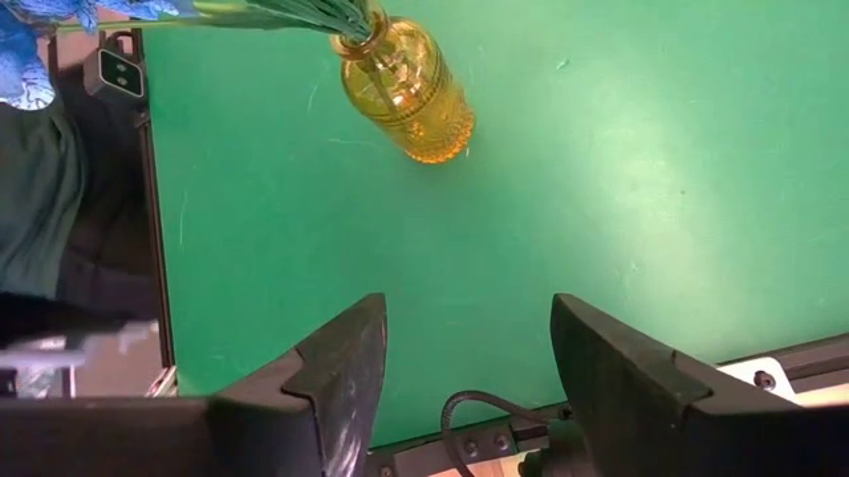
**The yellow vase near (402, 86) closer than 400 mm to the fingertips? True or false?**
true

